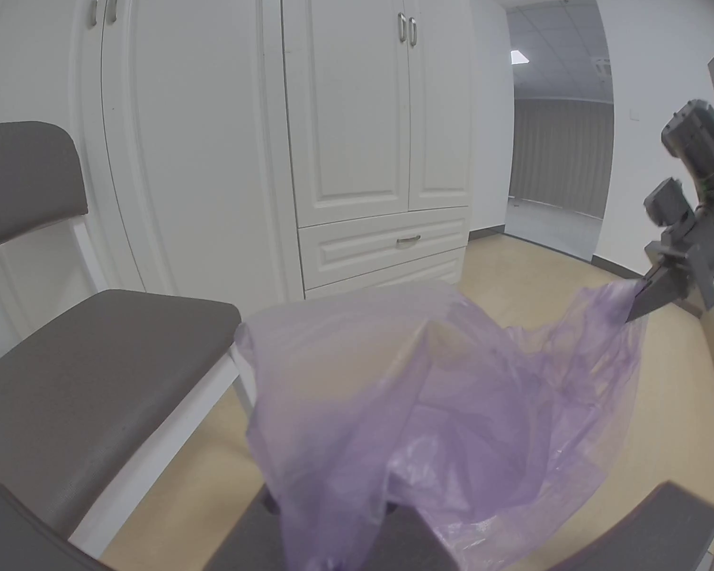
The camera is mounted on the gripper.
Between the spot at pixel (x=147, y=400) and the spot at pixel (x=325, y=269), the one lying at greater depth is the spot at pixel (x=325, y=269).
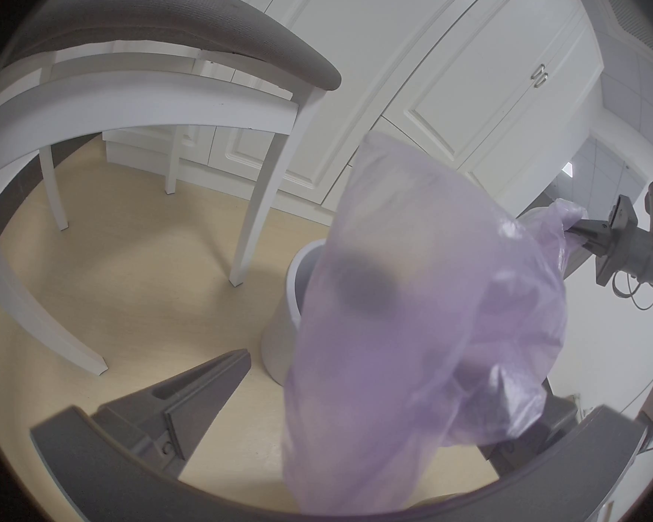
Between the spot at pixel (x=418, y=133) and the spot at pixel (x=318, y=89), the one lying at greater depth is the spot at pixel (x=418, y=133).
